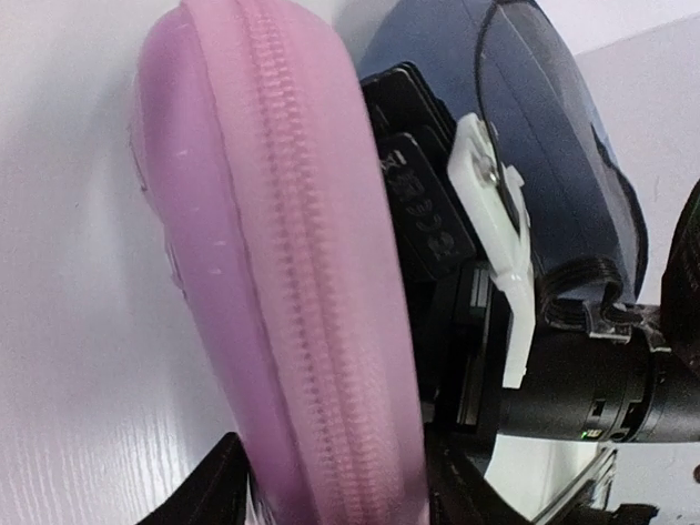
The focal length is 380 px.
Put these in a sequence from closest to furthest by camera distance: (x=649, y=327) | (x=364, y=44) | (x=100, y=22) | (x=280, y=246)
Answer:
(x=280, y=246), (x=649, y=327), (x=100, y=22), (x=364, y=44)

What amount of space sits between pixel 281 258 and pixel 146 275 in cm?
11.1

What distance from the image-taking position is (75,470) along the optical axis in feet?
0.379

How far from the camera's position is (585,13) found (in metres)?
0.486

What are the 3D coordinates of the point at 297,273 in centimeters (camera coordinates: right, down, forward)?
(-0.9, 0.2, 6.7)

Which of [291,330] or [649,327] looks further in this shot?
[649,327]

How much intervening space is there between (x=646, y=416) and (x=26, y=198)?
0.864 ft

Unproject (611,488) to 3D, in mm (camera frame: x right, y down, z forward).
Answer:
(473, 407, 482)

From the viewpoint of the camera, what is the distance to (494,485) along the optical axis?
293 millimetres

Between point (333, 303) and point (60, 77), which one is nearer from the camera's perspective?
point (333, 303)

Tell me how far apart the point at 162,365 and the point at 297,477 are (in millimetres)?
106

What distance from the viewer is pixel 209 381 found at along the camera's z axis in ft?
0.524

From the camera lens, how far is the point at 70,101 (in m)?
0.128

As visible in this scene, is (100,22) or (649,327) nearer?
(649,327)

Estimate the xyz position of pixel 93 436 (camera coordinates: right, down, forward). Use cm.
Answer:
(-10.9, 7.5, 12.4)

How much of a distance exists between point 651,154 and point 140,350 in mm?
739

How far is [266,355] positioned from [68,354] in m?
0.116

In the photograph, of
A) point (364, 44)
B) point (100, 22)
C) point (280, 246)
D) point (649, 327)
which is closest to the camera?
point (280, 246)

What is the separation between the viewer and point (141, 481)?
5.22 inches

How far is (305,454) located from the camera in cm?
6.9

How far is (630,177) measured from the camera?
0.518 metres

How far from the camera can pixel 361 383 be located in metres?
0.069

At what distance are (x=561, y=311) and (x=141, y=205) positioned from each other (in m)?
0.181
